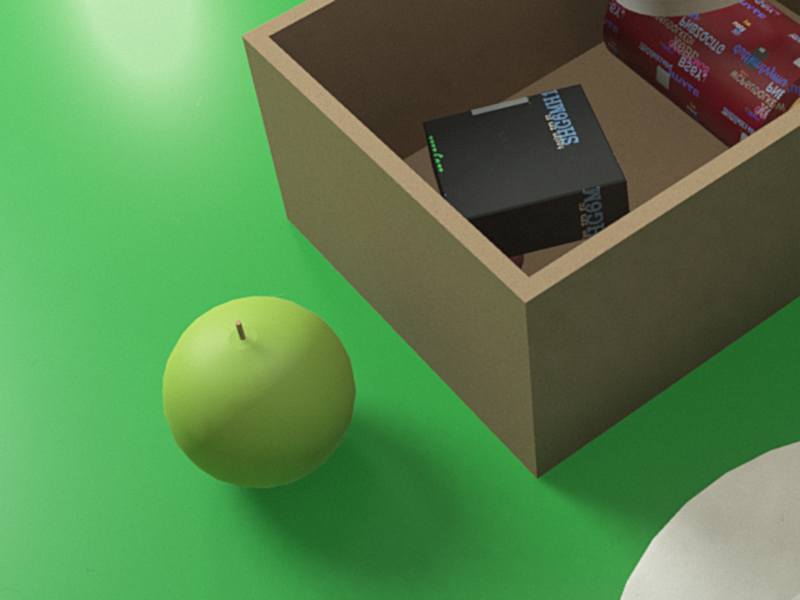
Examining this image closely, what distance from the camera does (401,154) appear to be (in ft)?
2.456

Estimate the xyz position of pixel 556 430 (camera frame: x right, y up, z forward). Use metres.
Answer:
(0.065, -0.054, 0.610)

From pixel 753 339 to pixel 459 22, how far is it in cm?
20.8

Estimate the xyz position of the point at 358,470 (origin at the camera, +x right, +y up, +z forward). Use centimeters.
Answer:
(-1.8, -7.4, 63.9)

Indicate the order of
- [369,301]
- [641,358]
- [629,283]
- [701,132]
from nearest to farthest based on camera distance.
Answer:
[629,283]
[641,358]
[369,301]
[701,132]

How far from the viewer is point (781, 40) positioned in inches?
26.12

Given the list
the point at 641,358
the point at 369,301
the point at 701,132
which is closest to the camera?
the point at 641,358

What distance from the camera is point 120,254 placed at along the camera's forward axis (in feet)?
2.414

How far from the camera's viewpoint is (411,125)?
739 millimetres

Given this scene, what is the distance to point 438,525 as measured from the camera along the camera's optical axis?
61.7cm

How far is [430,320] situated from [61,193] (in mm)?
242

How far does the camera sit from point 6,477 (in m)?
0.657

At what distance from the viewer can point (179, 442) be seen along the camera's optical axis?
1.999 feet

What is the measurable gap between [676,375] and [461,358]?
9.8cm

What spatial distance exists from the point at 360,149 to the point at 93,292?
0.635ft

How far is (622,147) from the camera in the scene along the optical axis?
0.741m

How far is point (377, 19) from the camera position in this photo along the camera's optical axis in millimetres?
679

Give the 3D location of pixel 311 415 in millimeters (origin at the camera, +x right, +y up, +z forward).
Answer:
(-36, -47, 592)

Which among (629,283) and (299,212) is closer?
(629,283)

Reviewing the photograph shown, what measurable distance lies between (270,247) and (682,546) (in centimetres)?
26.1

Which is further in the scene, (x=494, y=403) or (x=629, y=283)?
(x=494, y=403)

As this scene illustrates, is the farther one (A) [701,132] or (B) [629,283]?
(A) [701,132]

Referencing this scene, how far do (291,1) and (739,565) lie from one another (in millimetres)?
434
